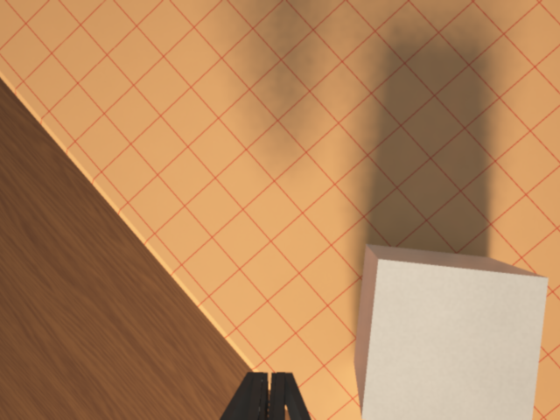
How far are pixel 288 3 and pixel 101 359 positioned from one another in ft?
3.611

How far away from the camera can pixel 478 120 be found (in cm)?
12.5

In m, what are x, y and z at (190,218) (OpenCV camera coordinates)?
(-0.027, 0.003, 0.134)

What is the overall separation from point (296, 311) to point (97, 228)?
1021 millimetres

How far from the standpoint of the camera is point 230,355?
3.366 feet

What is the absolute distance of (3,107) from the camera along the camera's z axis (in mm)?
1078

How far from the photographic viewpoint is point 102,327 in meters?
1.059

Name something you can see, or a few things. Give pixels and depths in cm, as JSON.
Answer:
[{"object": "block", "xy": [447, 337], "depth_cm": 9.3}]

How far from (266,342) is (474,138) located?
0.273 ft

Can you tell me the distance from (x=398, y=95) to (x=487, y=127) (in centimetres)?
2.6

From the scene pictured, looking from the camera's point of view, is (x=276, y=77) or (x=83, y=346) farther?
(x=83, y=346)

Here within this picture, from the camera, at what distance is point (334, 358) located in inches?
5.13

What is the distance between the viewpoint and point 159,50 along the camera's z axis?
135 mm

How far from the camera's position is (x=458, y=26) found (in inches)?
4.91

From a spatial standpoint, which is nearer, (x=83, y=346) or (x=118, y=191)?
(x=118, y=191)

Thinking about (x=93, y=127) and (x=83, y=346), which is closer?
(x=93, y=127)

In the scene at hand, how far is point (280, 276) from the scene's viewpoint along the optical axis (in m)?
0.132

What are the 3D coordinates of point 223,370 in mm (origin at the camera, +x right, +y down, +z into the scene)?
(-128, 366, 1028)
